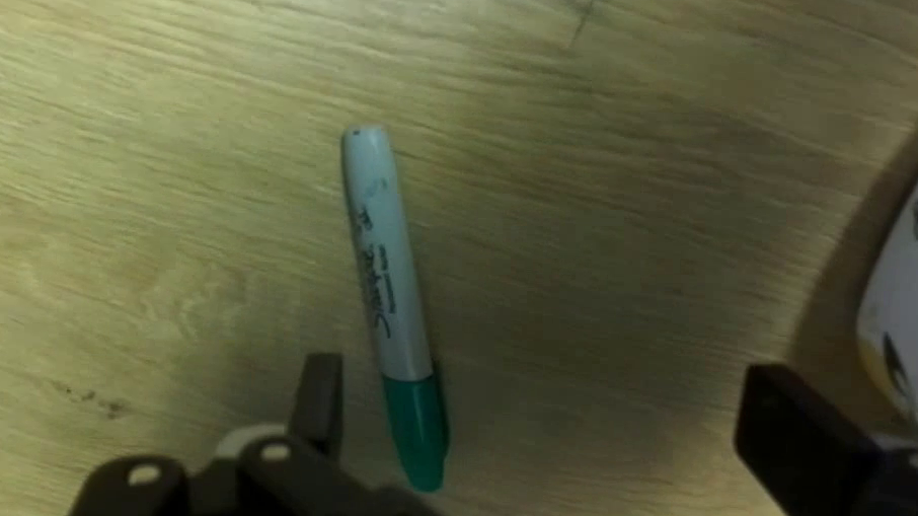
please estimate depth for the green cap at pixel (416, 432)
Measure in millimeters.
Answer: 270 mm
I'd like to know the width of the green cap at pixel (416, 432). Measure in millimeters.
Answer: 20 mm
